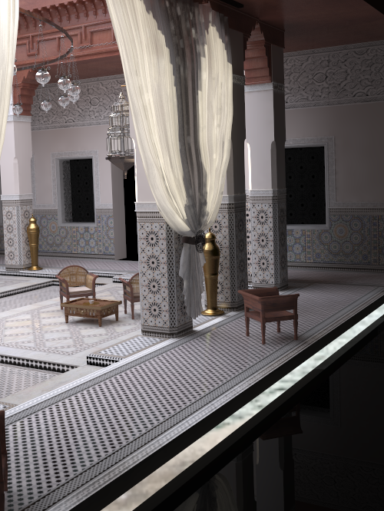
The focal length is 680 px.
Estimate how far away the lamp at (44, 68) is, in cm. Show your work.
Endpoints: (39, 21), (48, 82)
Physical span ≈ 32.4 cm
Span in the image = √((48 − 39)² + (82 − 21)²) = 62 px
Depth = focal length × physical span ÷ span in the image = 680 × 32.4 ÷ 62 = 355.4 cm
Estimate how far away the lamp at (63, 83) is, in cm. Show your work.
Endpoints: (63, 58), (64, 108)
Physical span ≈ 35.8 cm
Span in the image = √((64 − 63)² + (108 − 58)²) = 50 px
Depth = focal length × physical span ÷ span in the image = 680 × 35.8 ÷ 50 = 486.9 cm
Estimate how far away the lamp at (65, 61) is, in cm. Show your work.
Endpoints: (65, 37), (63, 93)
Physical span ≈ 32.3 cm
Span in the image = √((65 − 63)² + (93 − 37)²) = 56 px
Depth = focal length × physical span ÷ span in the image = 680 × 32.3 ÷ 56 = 392.2 cm
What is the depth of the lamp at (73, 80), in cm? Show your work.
Endpoints: (72, 50), (71, 102)
Physical span ≈ 34.8 cm
Span in the image = √((72 − 71)² + (102 − 50)²) = 52 px
Depth = focal length × physical span ÷ span in the image = 680 × 34.8 ÷ 52 = 455.1 cm
